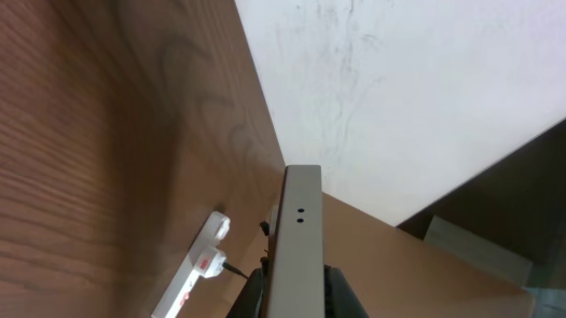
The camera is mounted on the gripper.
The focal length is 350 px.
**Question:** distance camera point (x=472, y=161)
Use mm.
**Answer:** 454 mm

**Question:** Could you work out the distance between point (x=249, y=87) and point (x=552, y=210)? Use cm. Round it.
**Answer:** 86 cm

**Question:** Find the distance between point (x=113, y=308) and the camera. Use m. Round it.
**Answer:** 0.47 m

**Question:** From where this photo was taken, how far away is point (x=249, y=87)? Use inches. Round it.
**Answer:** 22 in

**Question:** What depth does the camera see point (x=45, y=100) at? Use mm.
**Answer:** 250 mm

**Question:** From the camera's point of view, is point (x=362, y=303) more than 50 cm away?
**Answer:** yes

